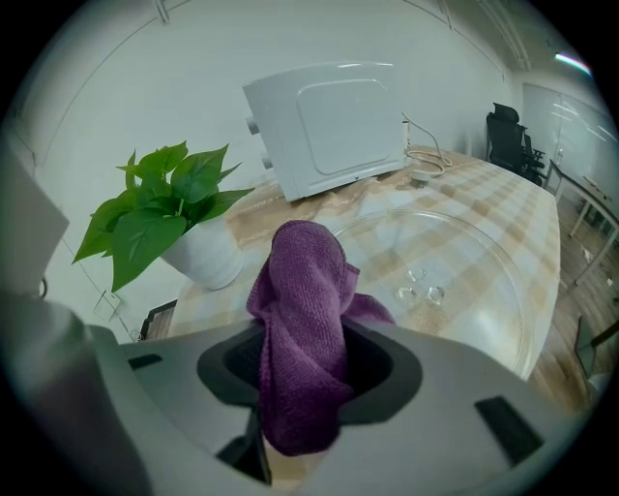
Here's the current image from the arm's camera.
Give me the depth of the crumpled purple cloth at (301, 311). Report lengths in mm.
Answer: 73 mm
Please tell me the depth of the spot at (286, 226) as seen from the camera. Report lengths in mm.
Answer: 102 mm
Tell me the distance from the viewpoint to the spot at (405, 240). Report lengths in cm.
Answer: 16.0 cm
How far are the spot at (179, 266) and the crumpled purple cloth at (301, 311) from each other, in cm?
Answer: 16.6 cm
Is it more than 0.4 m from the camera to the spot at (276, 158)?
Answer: No
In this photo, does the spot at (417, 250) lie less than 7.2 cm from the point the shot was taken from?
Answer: No
